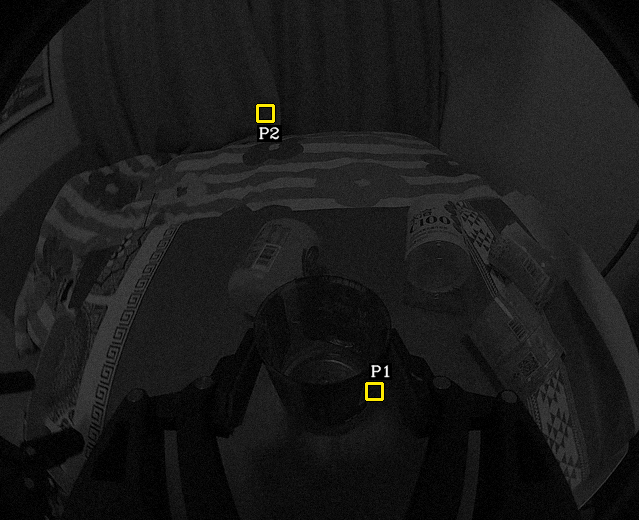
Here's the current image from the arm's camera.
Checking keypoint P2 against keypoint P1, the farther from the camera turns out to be keypoint P2.
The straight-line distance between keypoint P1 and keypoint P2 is 125.9 centimeters.
